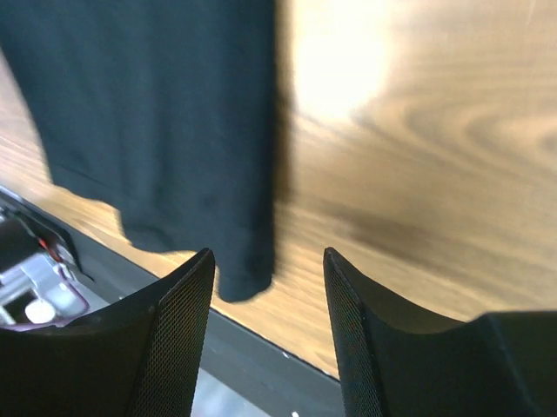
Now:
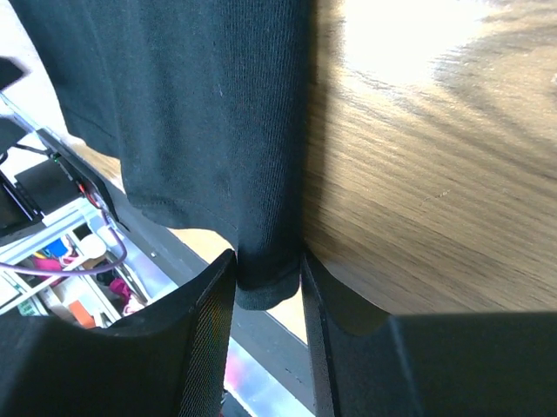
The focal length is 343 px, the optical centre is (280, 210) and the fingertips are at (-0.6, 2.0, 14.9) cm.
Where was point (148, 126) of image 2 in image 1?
[145, 165]
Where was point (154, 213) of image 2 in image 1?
[142, 241]
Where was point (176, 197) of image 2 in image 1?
[164, 224]
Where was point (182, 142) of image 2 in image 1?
[173, 176]
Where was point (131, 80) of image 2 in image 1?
[132, 131]
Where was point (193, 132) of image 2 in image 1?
[184, 168]
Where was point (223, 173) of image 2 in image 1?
[208, 196]
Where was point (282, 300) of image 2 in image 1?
[257, 292]
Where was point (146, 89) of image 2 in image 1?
[147, 137]
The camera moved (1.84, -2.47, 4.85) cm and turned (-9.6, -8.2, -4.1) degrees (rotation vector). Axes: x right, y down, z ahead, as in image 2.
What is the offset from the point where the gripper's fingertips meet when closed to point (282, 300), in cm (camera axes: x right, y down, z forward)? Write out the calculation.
Match in image 1: (257, 292)
Lens distortion: small
Without the rotation = (257, 292) rotated by (9.6, 8.2, 4.1) degrees = (303, 233)
Parallax in y = 233 − 300 = -67 px
Pixels from centre = 233 − 210 = 23 px
Depth = (focal length × move down − pixels from centre × move ahead) / parallax = (343 × (-2.47) − 23 × 4.85) / (-67) = (-847.21 − 111.55) / (-67) = -958.76 / (-67) = 14.3 cm
Right of the camera = (x − centre x) × depth / focal length = (282 − 280) × 14.3 / 343 = 0.1 cm
Down from the camera = (y − centre y) × depth / focal length = (300 − 210) × 14.3 / 343 = 3.8 cm
Offset = (right, down, depth) − fingertips = (0.1, 3.8, 14.3) − (-0.6, 2.0, 14.9) = (0.7, 1.8, -0.6) cm
Between the fingers? yes
